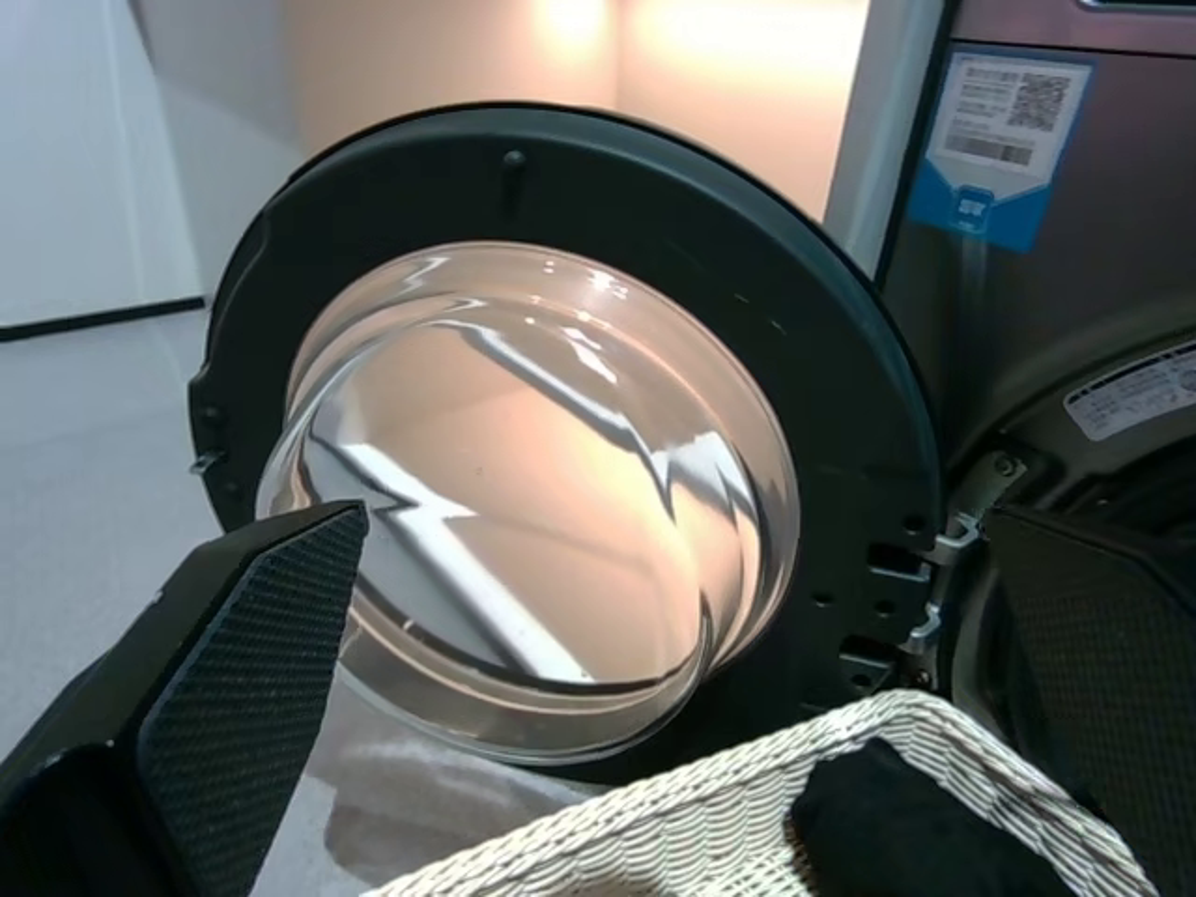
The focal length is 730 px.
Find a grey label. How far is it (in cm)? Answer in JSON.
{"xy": [1139, 389], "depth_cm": 30.0}
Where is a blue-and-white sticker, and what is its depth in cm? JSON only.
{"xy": [1011, 122], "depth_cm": 29.6}
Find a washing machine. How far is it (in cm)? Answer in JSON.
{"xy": [1047, 374], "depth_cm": 32.4}
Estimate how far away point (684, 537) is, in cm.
34.1
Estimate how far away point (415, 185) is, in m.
0.32
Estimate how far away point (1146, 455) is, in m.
0.31
